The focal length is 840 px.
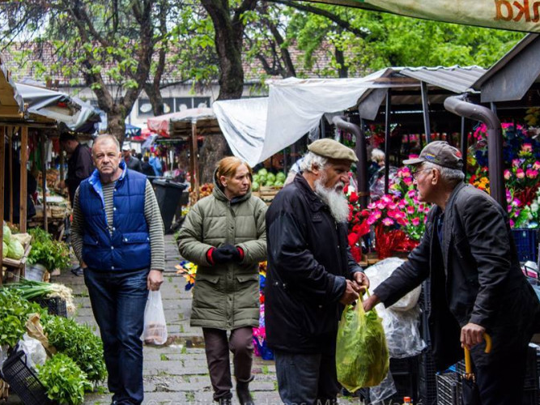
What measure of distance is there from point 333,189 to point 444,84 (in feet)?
8.65

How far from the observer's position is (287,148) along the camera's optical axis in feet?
55.0

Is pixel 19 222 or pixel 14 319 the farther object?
pixel 19 222

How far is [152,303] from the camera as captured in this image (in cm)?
593

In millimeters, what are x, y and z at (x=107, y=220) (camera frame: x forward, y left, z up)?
(5800, 1121, -125)

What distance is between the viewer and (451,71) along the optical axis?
319 inches

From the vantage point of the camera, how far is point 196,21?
65.6 feet

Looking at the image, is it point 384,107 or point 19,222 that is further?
point 19,222

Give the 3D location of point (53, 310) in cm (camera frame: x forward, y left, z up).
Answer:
(779, 201, -100)

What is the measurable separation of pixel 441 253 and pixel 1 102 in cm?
328

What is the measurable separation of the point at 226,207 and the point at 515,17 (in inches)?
109

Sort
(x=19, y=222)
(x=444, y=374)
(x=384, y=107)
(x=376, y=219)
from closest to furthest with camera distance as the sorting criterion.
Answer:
1. (x=444, y=374)
2. (x=376, y=219)
3. (x=384, y=107)
4. (x=19, y=222)

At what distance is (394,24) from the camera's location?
69.1 feet

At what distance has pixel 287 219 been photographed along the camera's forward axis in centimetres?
452

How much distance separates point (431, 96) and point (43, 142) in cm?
696

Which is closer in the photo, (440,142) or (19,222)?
(440,142)

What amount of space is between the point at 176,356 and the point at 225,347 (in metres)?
2.25

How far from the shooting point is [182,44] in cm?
2356

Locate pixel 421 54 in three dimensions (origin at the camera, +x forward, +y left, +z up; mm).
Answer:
(21145, -3824, 3733)

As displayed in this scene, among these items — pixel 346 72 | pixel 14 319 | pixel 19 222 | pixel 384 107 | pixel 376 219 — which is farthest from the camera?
pixel 346 72

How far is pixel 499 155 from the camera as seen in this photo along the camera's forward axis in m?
5.52

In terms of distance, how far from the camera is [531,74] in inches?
206

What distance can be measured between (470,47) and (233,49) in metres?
7.57
